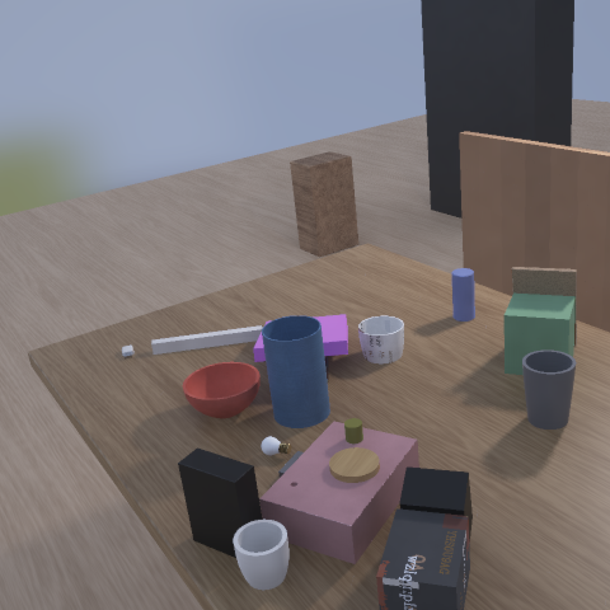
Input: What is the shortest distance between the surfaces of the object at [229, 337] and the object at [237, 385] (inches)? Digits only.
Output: 6
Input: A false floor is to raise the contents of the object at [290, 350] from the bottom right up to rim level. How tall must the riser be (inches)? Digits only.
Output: 5
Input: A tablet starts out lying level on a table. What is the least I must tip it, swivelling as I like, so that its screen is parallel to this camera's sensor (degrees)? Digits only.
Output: 67
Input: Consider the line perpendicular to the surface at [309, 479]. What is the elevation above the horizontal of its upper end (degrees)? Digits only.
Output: 90
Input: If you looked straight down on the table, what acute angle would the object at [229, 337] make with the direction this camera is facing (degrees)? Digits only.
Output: 88
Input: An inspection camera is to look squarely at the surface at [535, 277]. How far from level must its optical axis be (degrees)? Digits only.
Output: 16
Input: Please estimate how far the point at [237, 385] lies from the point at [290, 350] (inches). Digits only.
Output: 6
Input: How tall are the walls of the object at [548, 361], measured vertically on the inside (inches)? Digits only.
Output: 3
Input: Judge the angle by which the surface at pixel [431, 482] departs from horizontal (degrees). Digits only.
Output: 17
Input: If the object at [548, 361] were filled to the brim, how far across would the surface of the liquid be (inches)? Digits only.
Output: 2
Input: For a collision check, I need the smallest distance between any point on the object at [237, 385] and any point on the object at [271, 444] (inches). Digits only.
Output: 3
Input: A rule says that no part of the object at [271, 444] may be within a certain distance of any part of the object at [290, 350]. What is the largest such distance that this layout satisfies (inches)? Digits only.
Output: 2
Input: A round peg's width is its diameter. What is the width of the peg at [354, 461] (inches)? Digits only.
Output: 2
